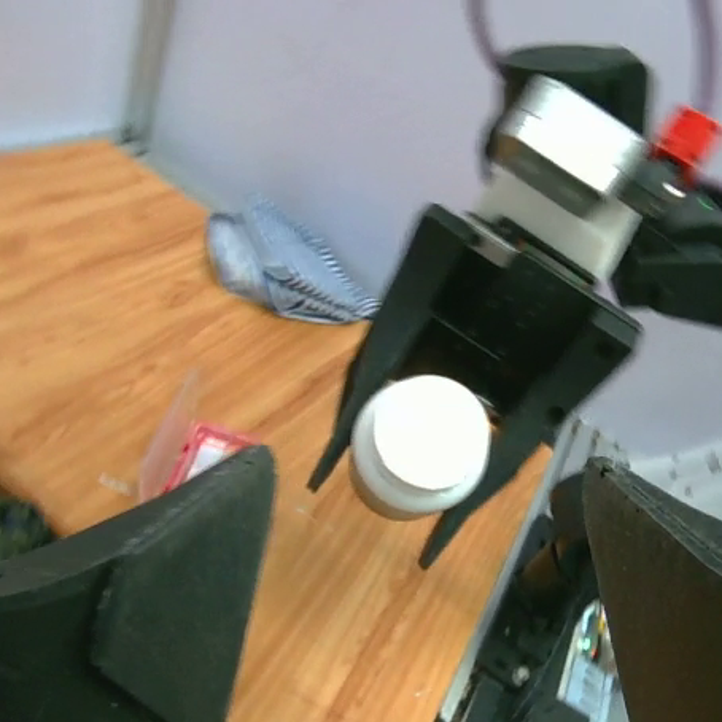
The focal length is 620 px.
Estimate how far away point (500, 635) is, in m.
0.515
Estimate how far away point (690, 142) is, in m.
0.212
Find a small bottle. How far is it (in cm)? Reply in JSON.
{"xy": [422, 433], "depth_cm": 20.6}
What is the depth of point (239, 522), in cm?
12.9
